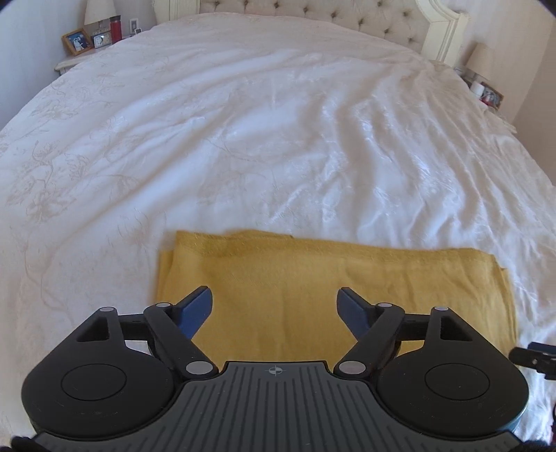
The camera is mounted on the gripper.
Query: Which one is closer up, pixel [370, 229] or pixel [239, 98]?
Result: pixel [370, 229]
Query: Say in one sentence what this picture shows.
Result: A bed with white bedding and a yellow cloth spread across it, seen from above a black gripper.
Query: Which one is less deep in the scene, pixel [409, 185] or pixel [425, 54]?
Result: pixel [409, 185]
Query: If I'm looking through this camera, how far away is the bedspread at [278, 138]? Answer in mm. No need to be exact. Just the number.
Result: 364
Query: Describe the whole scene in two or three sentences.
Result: A bed covered in rumpled white bedding fills most of the view, with a yellow cloth laid across the near part and a pale tufted headboard at the far end. Lamps and small items, including a picture frame on the left, stand on either side of the headboard. The black fingers of a gripper reach in from the bottom, over the yellow cloth.
